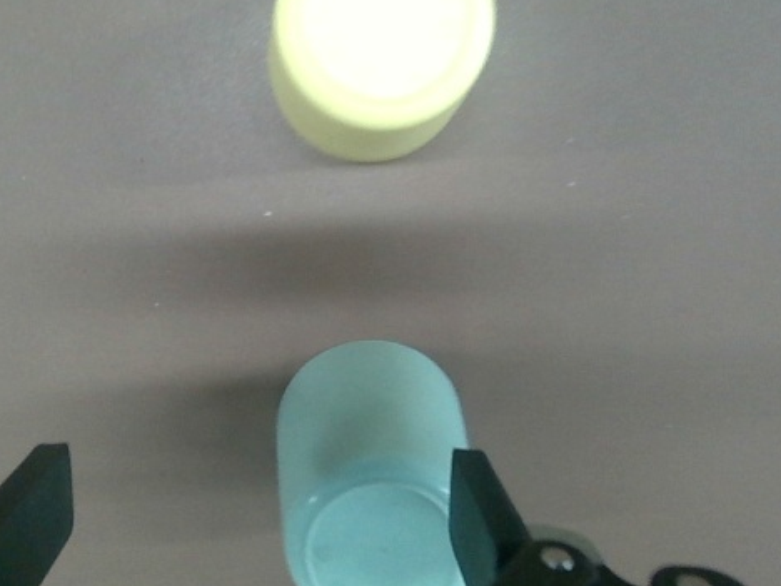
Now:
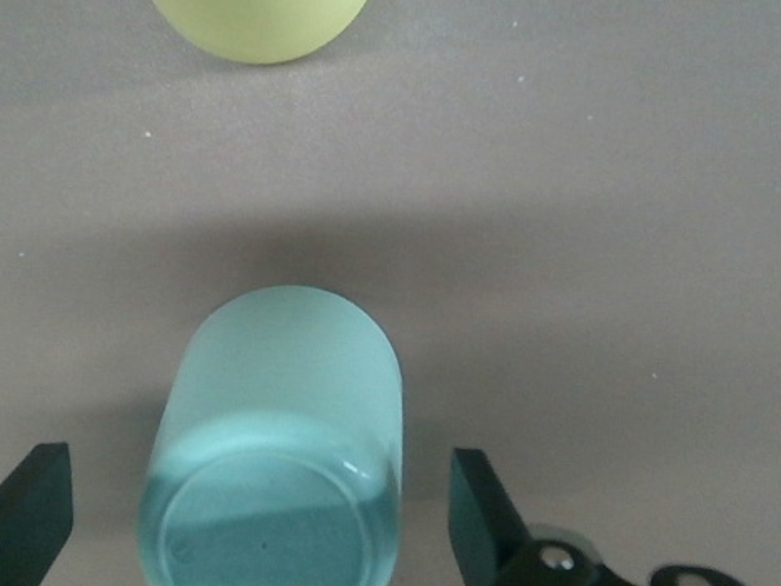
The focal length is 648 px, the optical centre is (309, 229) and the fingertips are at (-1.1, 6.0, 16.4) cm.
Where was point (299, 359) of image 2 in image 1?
[391, 403]
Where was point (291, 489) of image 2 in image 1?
[401, 507]
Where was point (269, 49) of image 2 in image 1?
[374, 155]
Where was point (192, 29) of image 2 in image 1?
[317, 140]
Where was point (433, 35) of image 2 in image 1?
[503, 146]
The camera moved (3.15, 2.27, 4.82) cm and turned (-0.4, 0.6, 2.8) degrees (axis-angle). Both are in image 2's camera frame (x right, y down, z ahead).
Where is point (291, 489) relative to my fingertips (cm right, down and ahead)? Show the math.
In image 1: (401, 507)
Lens distortion: small
With the camera's turn undone = (401, 507) rotated by (0.4, -0.6, -2.8) degrees = (407, 497)
Parallax in x = 407 - 291 = 116 px
Pixels from centre = 407 - 309 = 98 px
Depth = (focal length * move right - pixels from centre * move ahead) / parallax = (648 * 3.15 - 98 * 4.82) / 116 = (2041.2 - 472.36) / 116 = 1568.84 / 116 = 13.5 cm
Right of the camera = (x - centre x) * depth / focal length = (291 - 309) * 13.5 / 648 = -0.4 cm
Down from the camera = (y - centre y) * depth / focal length = (489 - 229) * 13.5 / 648 = 5.4 cm
Offset = (right, down, depth) - fingertips = (-0.4, 5.4, 13.5) - (-1.1, 6.0, 16.4) = (0.7, -0.6, -2.9) cm
Would the fingertips close on that exact spot? maybe
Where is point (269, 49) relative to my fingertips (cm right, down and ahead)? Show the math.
In image 1: (374, 155)
Lens distortion: small
With the camera's turn undone = (374, 155) rotated by (0.4, -0.6, -2.8) degrees = (363, 148)
Parallax in y = 148 - 49 = 99 px
Pixels from centre = 148 - 229 = -81 px
Depth = (focal length * move down - pixels from centre * move ahead) / parallax = (648 * 2.27 - (-81) * 4.82) / 99 = (1470.96 - (-390.42)) / 99 = 1861.38 / 99 = 18.8 cm
Right of the camera = (x - centre x) * depth / focal length = (269 - 309) * 18.8 / 648 = -1.2 cm
Down from the camera = (y - centre y) * depth / focal length = (49 - 229) * 18.8 / 648 = -5.2 cm
Offset = (right, down, depth) - fingertips = (-1.2, -5.2, 18.8) - (-1.1, 6.0, 16.4) = (-0.1, -11.2, 2.4) cm
Would the fingertips close on that exact spot? no
